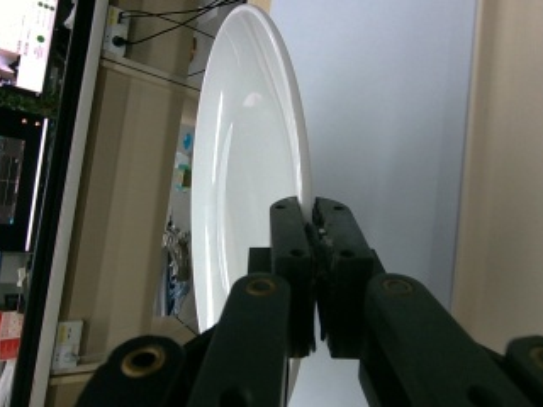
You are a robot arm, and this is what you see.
The plate at (245,161) is how far from the camera (meters)?

0.21 m

What distance separates the spot at (95,95) from the camera (meters)?

1.42 m

Which is the closer of the two, the spot at (70,204) or the spot at (460,178)?

the spot at (460,178)

Of the two, the spot at (187,295) and the spot at (155,148), which is closest to the camera?

the spot at (155,148)

How far into the scene is the spot at (31,78), counting from the camera (meters)?

1.58 m

Where along the depth axis is the spot at (421,117), counting from the camera (meters)?

0.22 m

Measure the straight-line distance from the spot at (460,178) to the plate at (245,161). I need it in meters.

0.12 m

